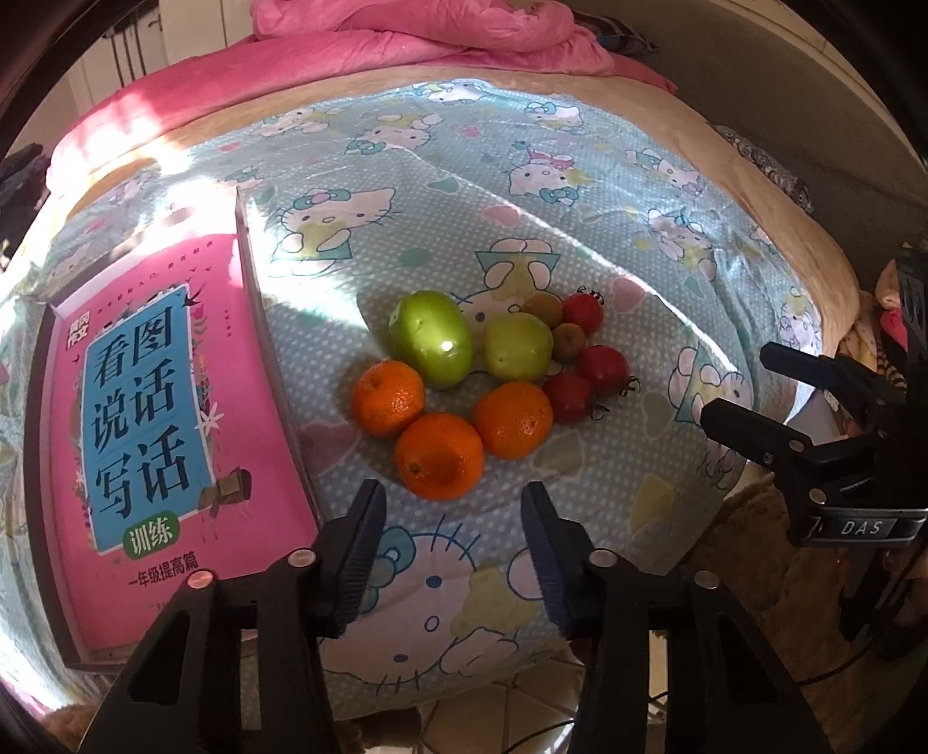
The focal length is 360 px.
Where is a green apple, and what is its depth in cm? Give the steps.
Location: (430, 333)
Opposite edges: (398, 305), (469, 370)
Span in pixels = √((469 − 398)² + (370 − 305)²) = 96 px
Actual span ≈ 5.0 cm
Depth = focal length × actual span ÷ span in pixels = 360 × 5.0 ÷ 96 = 18.8 cm
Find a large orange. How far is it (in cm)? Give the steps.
Location: (388, 399)
Opposite edges: (360, 426), (415, 371)
Span in pixels = √((415 − 360)² + (426 − 371)²) = 78 px
Actual span ≈ 3.7 cm
Depth = focal length × actual span ÷ span in pixels = 360 × 3.7 ÷ 78 = 17.1 cm
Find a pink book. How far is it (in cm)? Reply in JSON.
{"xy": [166, 467], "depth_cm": 14.6}
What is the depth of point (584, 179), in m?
0.301
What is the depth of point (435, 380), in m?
0.184
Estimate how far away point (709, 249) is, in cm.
28.6
